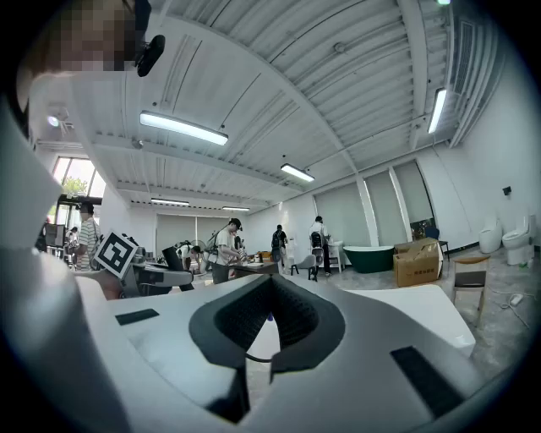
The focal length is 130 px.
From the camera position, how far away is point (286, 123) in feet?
5.886

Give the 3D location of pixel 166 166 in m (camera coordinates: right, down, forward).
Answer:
(-2.351, -1.058, 2.317)

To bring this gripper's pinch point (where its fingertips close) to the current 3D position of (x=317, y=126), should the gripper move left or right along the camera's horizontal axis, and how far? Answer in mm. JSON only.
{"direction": "right", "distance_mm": 793}

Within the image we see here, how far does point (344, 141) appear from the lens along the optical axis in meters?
2.253

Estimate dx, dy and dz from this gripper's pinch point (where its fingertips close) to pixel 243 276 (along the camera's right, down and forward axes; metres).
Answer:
(-0.479, 1.076, 2.040)

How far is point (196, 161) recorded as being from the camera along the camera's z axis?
2.142 metres

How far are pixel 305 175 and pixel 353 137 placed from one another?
1.336 metres

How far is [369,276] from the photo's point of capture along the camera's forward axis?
228.5cm

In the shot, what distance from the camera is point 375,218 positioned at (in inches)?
117.70

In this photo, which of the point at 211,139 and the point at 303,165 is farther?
the point at 303,165

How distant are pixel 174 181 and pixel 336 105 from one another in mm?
4025

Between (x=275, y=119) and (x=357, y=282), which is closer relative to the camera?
(x=275, y=119)

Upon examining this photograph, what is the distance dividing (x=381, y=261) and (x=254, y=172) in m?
3.698

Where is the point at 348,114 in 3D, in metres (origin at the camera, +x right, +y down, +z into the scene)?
(1.265, -1.608, 1.595)

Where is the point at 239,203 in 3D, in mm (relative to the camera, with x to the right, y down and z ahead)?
(-1222, -387, 4917)

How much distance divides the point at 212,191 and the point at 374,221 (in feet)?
16.443

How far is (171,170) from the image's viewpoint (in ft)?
8.231

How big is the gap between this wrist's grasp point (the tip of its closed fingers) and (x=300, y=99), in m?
1.882

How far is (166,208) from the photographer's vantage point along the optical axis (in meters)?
4.510

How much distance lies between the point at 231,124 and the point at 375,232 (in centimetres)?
411.3

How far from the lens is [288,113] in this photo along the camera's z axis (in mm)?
1604

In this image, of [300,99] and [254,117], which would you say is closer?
[300,99]

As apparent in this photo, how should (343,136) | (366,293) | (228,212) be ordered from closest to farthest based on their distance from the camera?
(366,293) < (343,136) < (228,212)

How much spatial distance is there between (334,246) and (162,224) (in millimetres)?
6369

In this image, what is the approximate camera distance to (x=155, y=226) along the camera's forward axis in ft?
13.759

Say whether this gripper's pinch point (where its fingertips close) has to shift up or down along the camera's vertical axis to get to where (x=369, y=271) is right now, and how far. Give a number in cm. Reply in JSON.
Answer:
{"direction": "down", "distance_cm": 134.0}

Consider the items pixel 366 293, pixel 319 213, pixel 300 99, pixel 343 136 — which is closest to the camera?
pixel 366 293
